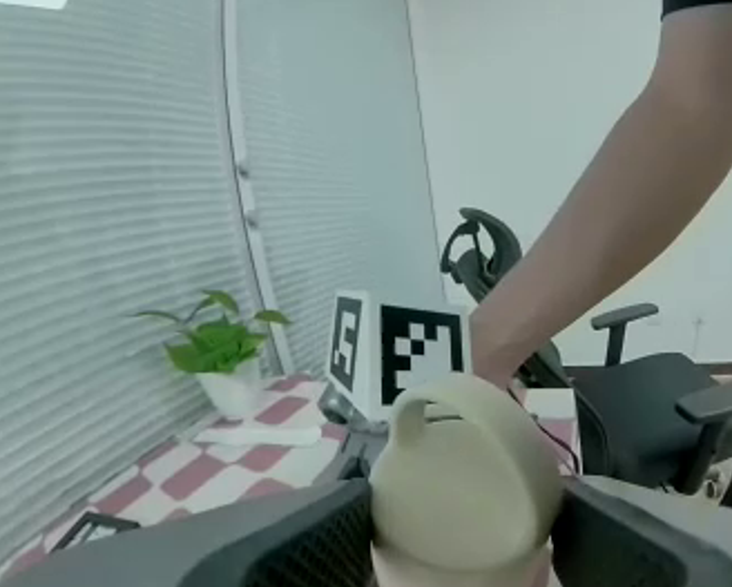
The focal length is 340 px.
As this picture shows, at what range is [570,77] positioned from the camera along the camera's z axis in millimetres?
1259

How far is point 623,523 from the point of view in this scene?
5.6 centimetres

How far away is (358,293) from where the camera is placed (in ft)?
0.612

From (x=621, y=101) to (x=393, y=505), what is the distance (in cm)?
186.2

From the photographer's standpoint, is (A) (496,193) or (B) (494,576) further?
(A) (496,193)

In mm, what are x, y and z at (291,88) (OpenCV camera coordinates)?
(-221, -544, 861)

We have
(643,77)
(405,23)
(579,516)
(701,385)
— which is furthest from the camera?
(405,23)

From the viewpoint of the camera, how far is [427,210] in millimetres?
1583

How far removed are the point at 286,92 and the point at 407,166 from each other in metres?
0.693

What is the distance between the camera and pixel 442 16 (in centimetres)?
146.4

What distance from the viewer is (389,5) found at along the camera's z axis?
132.6cm

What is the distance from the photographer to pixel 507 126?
4.734 ft

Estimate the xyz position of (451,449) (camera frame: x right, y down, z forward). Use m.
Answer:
(0.024, 0.048, 0.094)

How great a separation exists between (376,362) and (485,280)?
537 millimetres

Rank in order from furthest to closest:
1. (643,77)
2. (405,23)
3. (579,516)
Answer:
1. (405,23)
2. (643,77)
3. (579,516)

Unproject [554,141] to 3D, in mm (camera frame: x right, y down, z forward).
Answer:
(855, -751, 1364)

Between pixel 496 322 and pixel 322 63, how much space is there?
1.068 m

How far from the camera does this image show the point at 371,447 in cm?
19.6

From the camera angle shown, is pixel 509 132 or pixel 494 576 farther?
pixel 509 132

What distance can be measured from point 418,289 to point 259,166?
33.84 inches

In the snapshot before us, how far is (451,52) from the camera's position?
1.482 metres

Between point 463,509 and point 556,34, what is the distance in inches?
76.96
